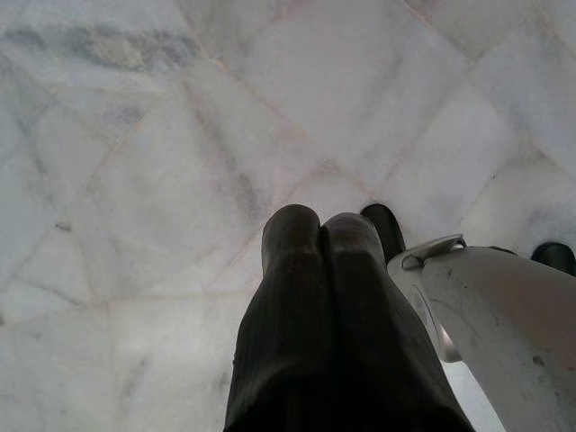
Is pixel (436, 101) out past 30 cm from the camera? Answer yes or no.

Yes

